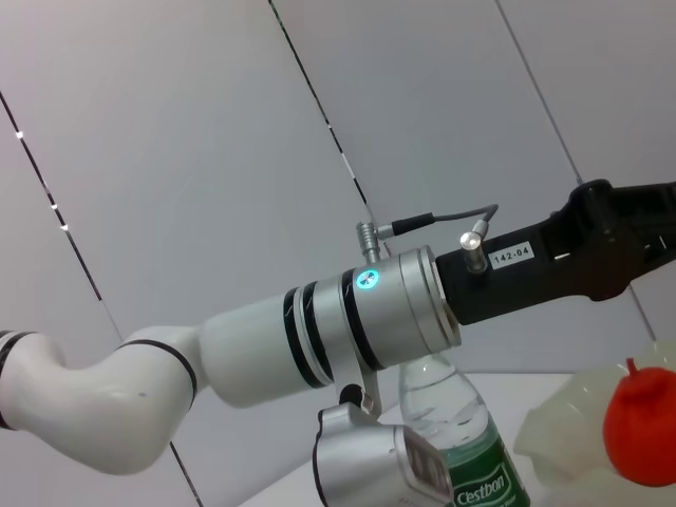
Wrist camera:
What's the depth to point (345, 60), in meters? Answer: 0.872 meters
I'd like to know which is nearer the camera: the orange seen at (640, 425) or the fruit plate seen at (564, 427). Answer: the orange
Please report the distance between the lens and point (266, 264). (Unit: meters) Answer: 0.913 meters
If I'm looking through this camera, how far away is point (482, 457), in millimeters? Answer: 439 millimeters
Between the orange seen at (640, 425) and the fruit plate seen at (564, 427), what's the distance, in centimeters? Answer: 7.8 centimeters
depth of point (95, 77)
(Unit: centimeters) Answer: 85.1 centimeters
